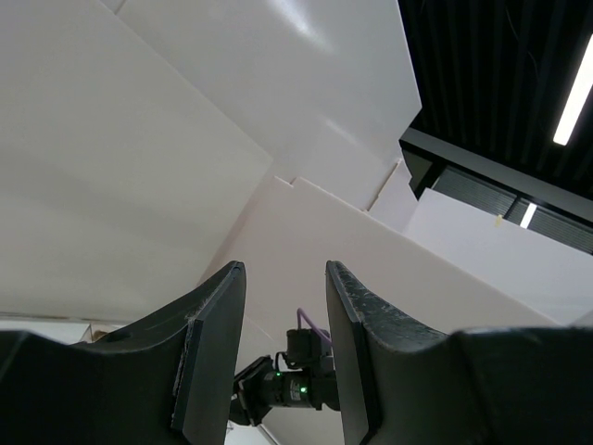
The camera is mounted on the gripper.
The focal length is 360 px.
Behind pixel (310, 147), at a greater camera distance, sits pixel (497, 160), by 107.9 in.
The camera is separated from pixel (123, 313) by 35.1 in.
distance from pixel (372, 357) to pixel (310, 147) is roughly 44.6 in
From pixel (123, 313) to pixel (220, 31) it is 27.1 in.
